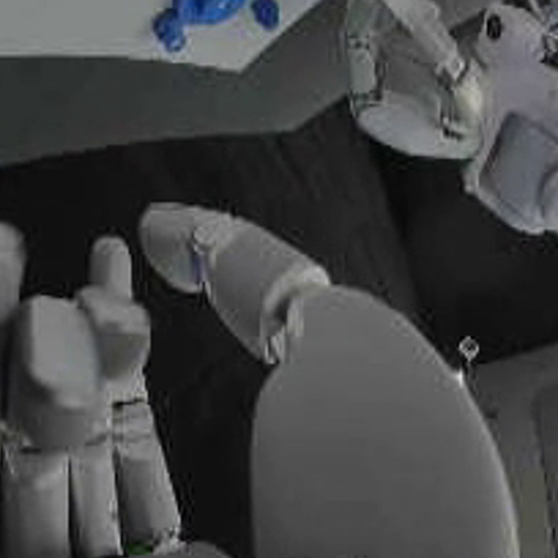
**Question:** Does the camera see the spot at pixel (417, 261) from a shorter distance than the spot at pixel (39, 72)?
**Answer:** nope

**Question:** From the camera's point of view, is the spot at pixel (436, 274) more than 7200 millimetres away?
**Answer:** nope

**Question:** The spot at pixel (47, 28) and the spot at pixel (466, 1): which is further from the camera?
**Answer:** the spot at pixel (466, 1)

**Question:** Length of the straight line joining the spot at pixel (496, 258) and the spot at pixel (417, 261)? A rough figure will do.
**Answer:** 692 millimetres

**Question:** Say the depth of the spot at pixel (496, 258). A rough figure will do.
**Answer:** 2948 millimetres

